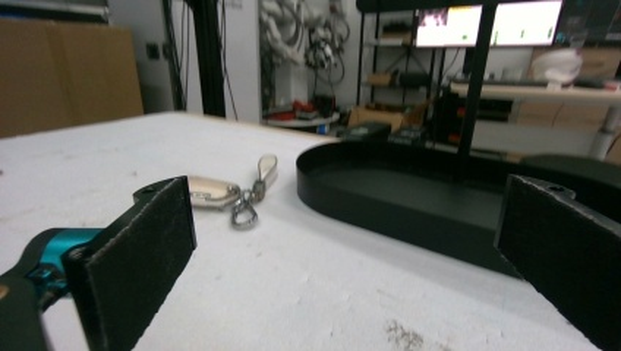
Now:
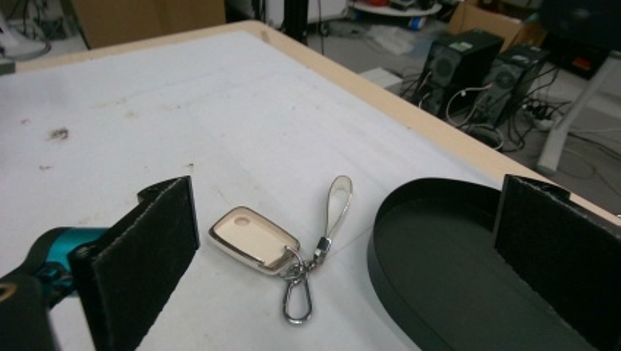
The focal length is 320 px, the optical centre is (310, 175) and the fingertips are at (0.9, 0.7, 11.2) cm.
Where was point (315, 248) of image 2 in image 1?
[253, 184]
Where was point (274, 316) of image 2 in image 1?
[224, 228]
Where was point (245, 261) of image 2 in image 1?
[194, 201]
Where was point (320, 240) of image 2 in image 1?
[256, 180]
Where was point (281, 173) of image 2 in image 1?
[217, 166]
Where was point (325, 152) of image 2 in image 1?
[252, 154]
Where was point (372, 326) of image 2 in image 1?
[308, 220]
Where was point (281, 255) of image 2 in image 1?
[225, 194]
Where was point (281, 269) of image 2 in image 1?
[227, 201]
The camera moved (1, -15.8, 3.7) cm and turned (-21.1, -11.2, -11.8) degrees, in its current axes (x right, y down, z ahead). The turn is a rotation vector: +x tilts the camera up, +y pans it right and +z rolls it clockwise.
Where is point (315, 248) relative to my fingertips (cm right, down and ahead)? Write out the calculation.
Match in image 1: (253, 184)
Lens distortion: small
With the camera's turn undone = (253, 184) rotated by (21.1, 11.2, 11.8) degrees = (327, 57)
Disparity in y = 57 - 248 = -191 px
Pixels from centre = 57 - 175 = -118 px
Depth = (focal length * move down - pixels from centre * move ahead) / disparity = (320 * (-15.8) - (-118) * 3.7) / (-191) = (-5056 - (-436.6)) / (-191) = -4619.4 / (-191) = 24.2 cm
Right of the camera = (x - centre x) * depth / focal length = (315 - 310) * 24.2 / 320 = 0.4 cm
Down from the camera = (y - centre y) * depth / focal length = (248 - 175) * 24.2 / 320 = 5.5 cm
From the fingertips = (right, down, depth) - fingertips = (0.4, 5.5, 24.2) - (0.9, 0.7, 11.2) = (-0.5, 4.8, 13.0) cm
Between the fingers? no
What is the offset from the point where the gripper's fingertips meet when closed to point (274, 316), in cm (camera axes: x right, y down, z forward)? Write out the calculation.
Match in image 1: (224, 228)
Lens distortion: small
With the camera's turn undone = (224, 228) rotated by (21.1, 11.2, 11.8) degrees = (291, 97)
Disparity in y = 97 - 316 = -219 px
Pixels from centre = 97 - 175 = -78 px
Depth = (focal length * move down - pixels from centre * move ahead) / disparity = (320 * (-15.8) - (-78) * 3.7) / (-219) = (-5056 - (-288.6)) / (-219) = -4767.4 / (-219) = 21.8 cm
Right of the camera = (x - centre x) * depth / focal length = (274 - 310) * 21.8 / 320 = -2.5 cm
Down from the camera = (y - centre y) * depth / focal length = (316 - 175) * 21.8 / 320 = 9.6 cm
From the fingertips = (right, down, depth) - fingertips = (-2.5, 9.6, 21.8) - (0.9, 0.7, 11.2) = (-3.4, 8.9, 10.6) cm
Between the fingers? no
